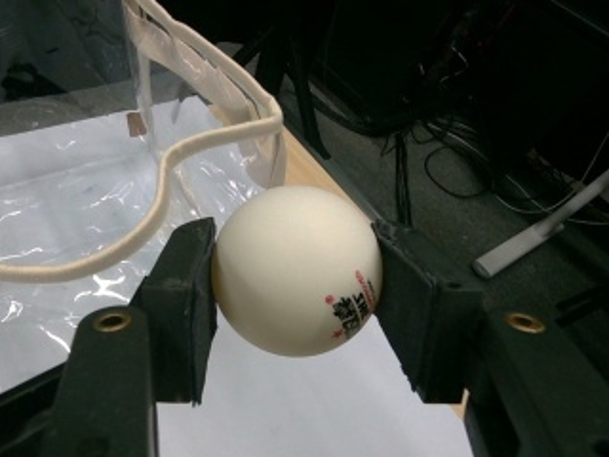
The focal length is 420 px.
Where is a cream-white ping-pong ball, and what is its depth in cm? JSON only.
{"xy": [297, 254], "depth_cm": 8.0}
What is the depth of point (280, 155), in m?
0.231
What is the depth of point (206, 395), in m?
0.315
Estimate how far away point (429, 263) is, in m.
0.077
